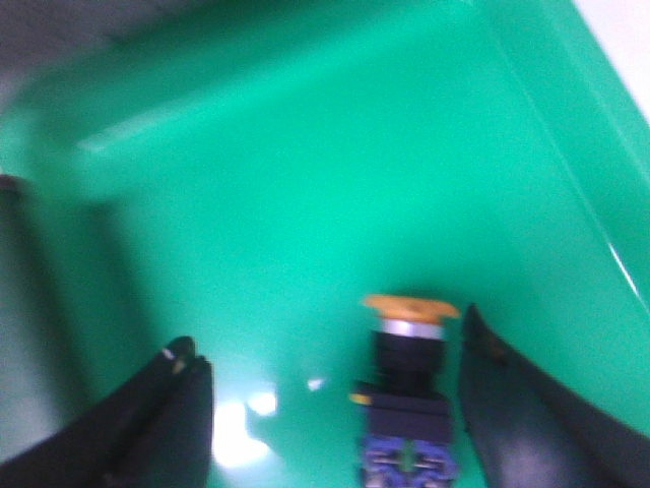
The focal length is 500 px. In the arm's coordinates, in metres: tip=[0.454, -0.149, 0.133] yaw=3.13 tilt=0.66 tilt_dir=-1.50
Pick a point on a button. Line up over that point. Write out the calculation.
Button: at (407, 381)
Where the gripper would land: (351, 378)
Offset right in the image ≈ 0.022 m
Offset up in the image ≈ -0.002 m
Image right, in the arm's axes = (cos(yaw), sin(yaw)) = (cos(3.13), sin(3.13)) = (-1.000, 0.012)
Image up, in the arm's axes = (-sin(yaw), cos(yaw)) = (-0.012, -1.000)
Move = offset right · image right + offset up · image up = 0.022 · (-1.000, 0.012) + (-0.002) · (-0.012, -1.000) = (-0.022, 0.002) m
Goal = tip + move = (0.454, -0.149) + (-0.022, 0.002) = (0.432, -0.147) m
Distance to move = √((-0.022)² + 0.002²) = 0.022 m
Already lined up (within 0.02 m)? 0.022 ≥ 0.02, so no
